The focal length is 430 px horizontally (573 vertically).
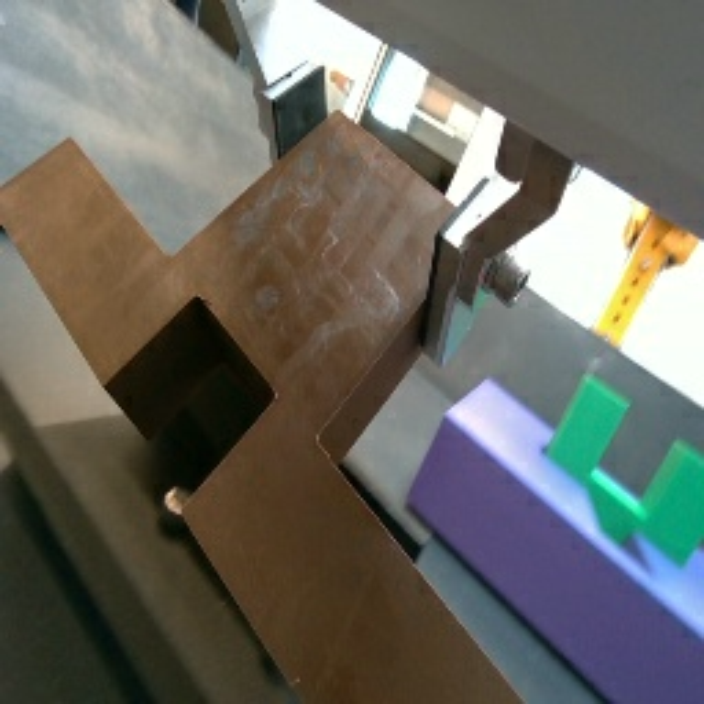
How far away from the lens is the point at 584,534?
9.00 inches

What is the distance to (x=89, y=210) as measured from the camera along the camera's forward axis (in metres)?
0.127

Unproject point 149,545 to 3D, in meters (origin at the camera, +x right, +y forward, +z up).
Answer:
(-0.063, 0.139, -0.047)

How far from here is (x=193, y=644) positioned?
0.402ft

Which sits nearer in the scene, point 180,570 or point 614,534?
point 180,570

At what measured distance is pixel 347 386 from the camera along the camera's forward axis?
105 millimetres

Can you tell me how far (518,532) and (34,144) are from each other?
34.3cm

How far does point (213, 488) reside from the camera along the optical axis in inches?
3.75

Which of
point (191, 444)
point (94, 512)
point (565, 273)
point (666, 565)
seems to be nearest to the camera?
point (94, 512)

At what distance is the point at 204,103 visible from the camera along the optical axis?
428 mm

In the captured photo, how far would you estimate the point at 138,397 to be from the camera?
117 millimetres

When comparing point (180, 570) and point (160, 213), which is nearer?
point (180, 570)

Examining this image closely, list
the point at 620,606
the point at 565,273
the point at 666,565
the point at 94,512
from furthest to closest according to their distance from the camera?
the point at 565,273, the point at 666,565, the point at 620,606, the point at 94,512

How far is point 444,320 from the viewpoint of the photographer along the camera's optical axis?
11.5 cm

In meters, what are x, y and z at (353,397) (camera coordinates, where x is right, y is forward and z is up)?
(0.002, 0.107, -0.009)

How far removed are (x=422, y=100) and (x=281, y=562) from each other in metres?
2.192

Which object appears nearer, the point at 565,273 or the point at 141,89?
the point at 141,89

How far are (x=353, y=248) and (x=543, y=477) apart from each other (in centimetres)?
20.6

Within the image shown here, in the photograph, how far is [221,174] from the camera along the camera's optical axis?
43.0 centimetres

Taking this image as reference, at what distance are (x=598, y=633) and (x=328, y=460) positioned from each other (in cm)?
21.0

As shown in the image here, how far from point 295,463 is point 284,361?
2.1cm

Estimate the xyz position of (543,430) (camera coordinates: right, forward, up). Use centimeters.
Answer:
(19.0, 40.8, -5.7)

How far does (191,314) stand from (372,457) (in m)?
0.205
